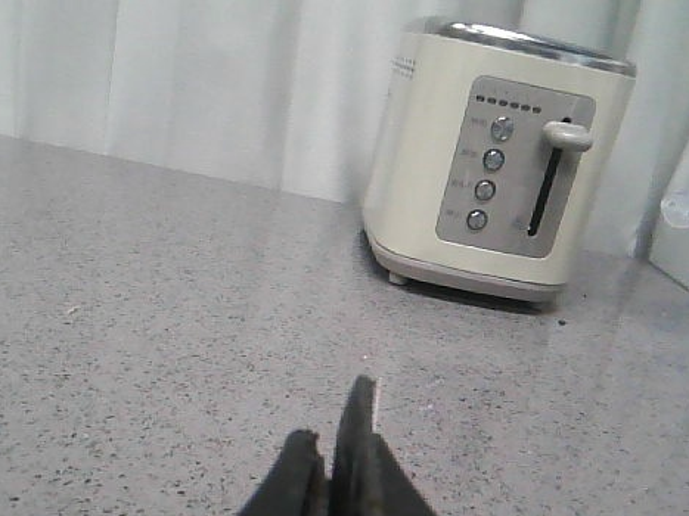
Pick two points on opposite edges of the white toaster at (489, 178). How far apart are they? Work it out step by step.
True size ≈ 16.7 cm
Edges: (465, 289), (522, 34)
Size in pixels = √((522 − 465)² + (289 − 34)²) = 261 px
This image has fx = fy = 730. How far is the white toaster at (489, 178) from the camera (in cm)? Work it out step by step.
Depth = focal length × true size / size in pixels = 730 × 16.7 / 261 = 46.7 cm
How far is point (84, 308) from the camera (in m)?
0.392
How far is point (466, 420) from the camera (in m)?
0.355
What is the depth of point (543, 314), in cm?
53.5
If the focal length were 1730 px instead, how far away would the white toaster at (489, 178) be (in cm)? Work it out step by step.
Depth = focal length × true size / size in pixels = 1730 × 16.7 / 261 = 110.7 cm
